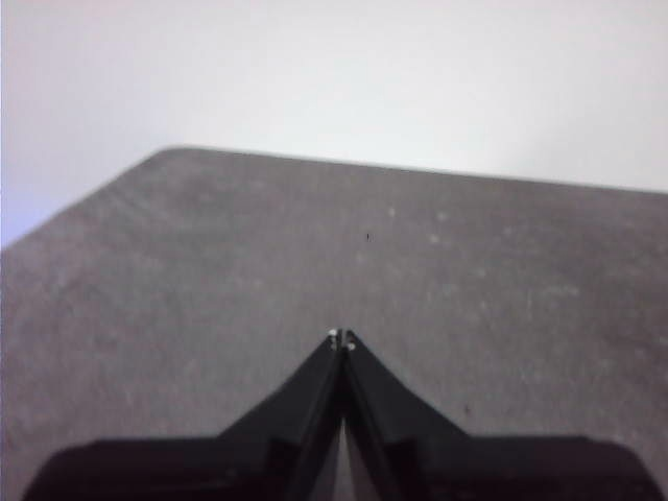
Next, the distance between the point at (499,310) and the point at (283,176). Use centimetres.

38.6 cm.

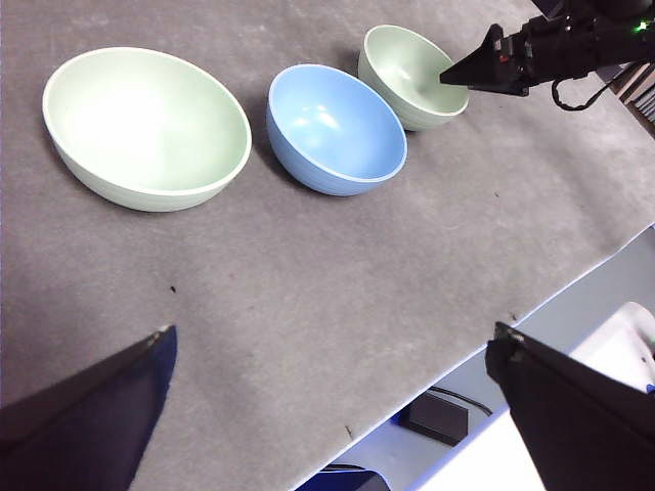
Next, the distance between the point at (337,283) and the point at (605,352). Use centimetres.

31.8 cm.

